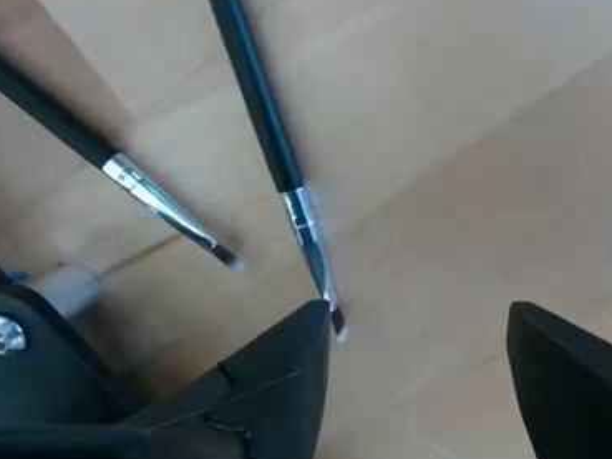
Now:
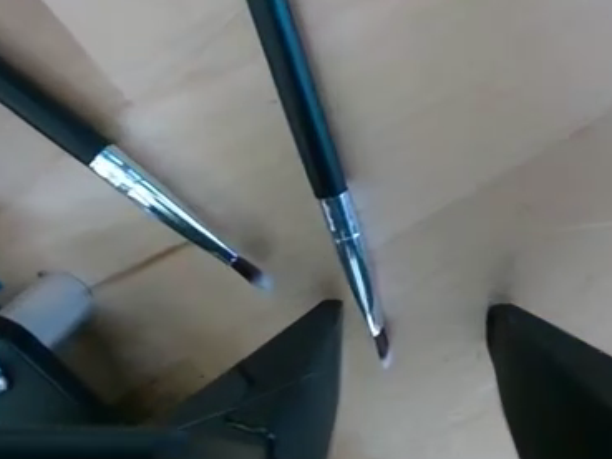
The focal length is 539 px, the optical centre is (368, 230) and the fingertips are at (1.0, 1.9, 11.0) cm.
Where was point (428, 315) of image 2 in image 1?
[382, 295]
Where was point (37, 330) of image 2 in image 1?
[55, 303]
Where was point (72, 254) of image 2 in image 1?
[86, 246]
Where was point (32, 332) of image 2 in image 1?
[51, 303]
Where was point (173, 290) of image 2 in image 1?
[167, 276]
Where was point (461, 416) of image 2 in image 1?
[418, 388]
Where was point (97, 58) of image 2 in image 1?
[111, 86]
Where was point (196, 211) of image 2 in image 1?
[184, 206]
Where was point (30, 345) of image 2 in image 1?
[49, 313]
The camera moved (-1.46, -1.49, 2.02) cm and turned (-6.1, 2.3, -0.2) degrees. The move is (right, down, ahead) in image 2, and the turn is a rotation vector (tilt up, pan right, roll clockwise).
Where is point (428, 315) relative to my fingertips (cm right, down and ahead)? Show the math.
Same point in image 1: (382, 295)
Lens distortion: small
With the camera's turn undone = (382, 295) rotated by (6.1, -2.3, 0.2) degrees = (360, 237)
Disparity in y = 237 - 315 = -78 px
Pixels from centre = 237 - 230 = 7 px
Depth = (focal length * move down - pixels from centre * move ahead) / disparity = (539 * (-1.49) - 7 * 2.02) / (-78) = (-803.11 - 14.14) / (-78) = -817.25 / (-78) = 10.5 cm
Right of the camera = (x - centre x) * depth / focal length = (428 - 368) * 10.5 / 539 = 1.2 cm
Down from the camera = (y - centre y) * depth / focal length = (315 - 230) * 10.5 / 539 = 1.7 cm
From the fingertips = (right, down, depth) - fingertips = (1.2, 1.7, 10.5) - (1.0, 1.9, 11.0) = (0.2, -0.2, -0.5) cm
Between the fingers? yes
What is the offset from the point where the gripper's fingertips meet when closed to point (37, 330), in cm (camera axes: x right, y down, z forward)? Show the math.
Same point in image 1: (55, 303)
Lens distortion: small
With the camera's turn undone = (55, 303) rotated by (6.1, -2.3, 0.2) degrees = (28, 245)
Disparity in y = 245 - 330 = -85 px
Pixels from centre = 245 - 230 = 15 px
Depth = (focal length * move down - pixels from centre * move ahead) / disparity = (539 * (-1.49) - 15 * 2.02) / (-85) = (-803.11 - 30.3) / (-85) = -833.41 / (-85) = 9.8 cm
Right of the camera = (x - centre x) * depth / focal length = (37 - 368) * 9.8 / 539 = -6.0 cm
Down from the camera = (y - centre y) * depth / focal length = (330 - 230) * 9.8 / 539 = 1.8 cm
From the fingertips = (right, down, depth) - fingertips = (-6.0, 1.8, 9.8) - (1.0, 1.9, 11.0) = (-7.0, -0.1, -1.2) cm
Between the fingers? no
